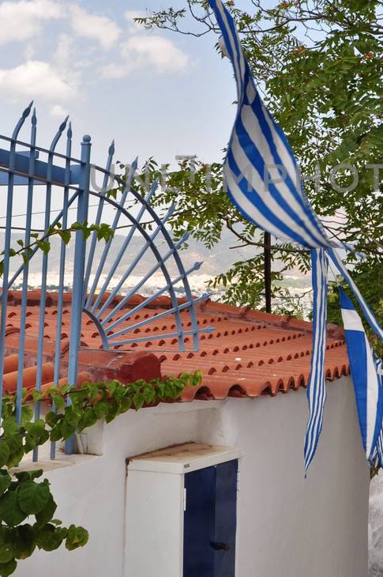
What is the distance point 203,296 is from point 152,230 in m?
0.69

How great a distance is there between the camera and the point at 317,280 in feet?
16.5

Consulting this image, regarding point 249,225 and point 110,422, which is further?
point 249,225

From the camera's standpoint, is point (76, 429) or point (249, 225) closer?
point (76, 429)

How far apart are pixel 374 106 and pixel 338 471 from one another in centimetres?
338

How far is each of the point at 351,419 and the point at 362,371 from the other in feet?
11.2

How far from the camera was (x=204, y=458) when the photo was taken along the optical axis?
5.04 meters

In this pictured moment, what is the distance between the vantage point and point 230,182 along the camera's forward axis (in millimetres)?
4251

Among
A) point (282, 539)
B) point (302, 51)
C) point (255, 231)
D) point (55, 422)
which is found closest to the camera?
point (55, 422)

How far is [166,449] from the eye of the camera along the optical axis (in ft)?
17.2

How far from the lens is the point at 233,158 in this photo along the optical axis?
4191 mm

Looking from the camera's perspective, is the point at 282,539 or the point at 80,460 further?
the point at 282,539

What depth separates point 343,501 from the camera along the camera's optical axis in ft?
29.6

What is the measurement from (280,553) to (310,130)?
16.5ft

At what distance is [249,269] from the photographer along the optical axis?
12.8 meters

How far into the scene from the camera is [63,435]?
13.8 feet

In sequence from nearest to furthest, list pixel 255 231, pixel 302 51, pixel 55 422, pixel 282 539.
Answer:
pixel 55 422 < pixel 282 539 < pixel 302 51 < pixel 255 231

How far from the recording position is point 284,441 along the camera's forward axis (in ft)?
22.4

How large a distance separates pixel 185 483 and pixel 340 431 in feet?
14.1

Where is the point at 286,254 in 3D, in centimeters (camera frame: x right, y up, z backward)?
(125, 45, -1265)

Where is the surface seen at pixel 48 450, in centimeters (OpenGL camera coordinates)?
(-65, -73, -459)

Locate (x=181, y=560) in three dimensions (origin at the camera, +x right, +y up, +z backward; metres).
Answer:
(-0.04, -1.29, -4.80)

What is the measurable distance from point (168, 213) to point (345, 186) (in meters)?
6.05
